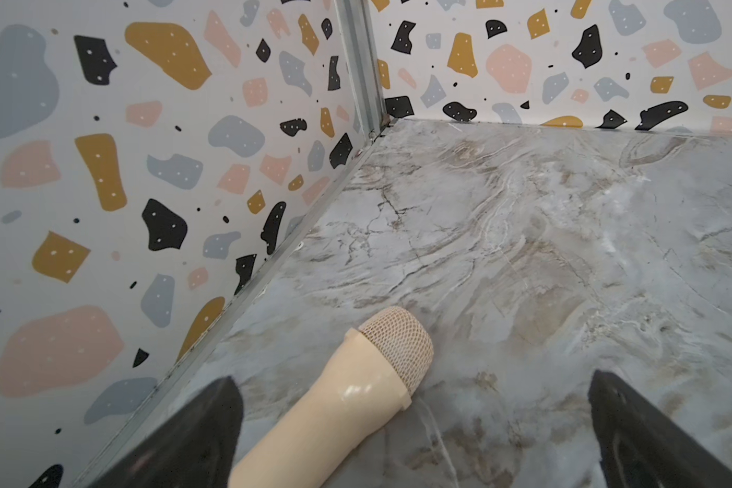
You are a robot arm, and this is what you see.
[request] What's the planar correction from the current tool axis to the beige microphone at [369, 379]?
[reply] 2.4 cm left; 6.7 cm down
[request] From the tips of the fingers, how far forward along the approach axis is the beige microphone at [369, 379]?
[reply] roughly 5.4 cm
